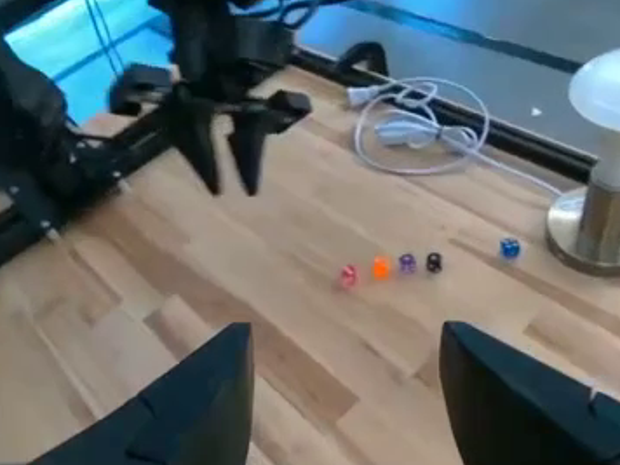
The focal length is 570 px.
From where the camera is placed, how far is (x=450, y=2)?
8.377 feet

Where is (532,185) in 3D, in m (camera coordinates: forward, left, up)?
(0.593, -0.231, 0.049)

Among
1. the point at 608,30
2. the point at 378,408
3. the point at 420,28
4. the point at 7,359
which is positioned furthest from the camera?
the point at 420,28

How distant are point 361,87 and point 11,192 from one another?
0.484 meters

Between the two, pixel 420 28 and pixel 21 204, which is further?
pixel 420 28

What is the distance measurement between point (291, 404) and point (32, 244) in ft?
1.399

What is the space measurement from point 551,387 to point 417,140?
60.5 centimetres

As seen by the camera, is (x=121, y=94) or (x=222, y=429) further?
(x=121, y=94)

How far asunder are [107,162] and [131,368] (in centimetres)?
31.2

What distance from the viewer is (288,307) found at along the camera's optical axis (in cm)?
55.7

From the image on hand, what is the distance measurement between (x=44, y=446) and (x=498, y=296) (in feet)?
1.439

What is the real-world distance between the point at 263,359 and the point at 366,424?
116mm

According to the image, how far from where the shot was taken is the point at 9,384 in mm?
568

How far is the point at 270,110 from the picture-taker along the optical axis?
0.510m

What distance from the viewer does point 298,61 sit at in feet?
2.761

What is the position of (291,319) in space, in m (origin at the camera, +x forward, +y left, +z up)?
(0.546, 0.018, -0.084)

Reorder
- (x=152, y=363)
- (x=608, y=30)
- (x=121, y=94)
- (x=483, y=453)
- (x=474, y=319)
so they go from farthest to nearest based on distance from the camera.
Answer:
1. (x=608, y=30)
2. (x=152, y=363)
3. (x=474, y=319)
4. (x=121, y=94)
5. (x=483, y=453)

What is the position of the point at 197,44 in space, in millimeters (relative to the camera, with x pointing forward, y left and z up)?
(474, 94, 157)

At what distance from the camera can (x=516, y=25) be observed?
7.621 ft

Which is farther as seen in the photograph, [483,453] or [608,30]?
[608,30]

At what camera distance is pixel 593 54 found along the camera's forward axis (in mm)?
2086

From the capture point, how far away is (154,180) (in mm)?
743

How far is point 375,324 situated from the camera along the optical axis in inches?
20.55
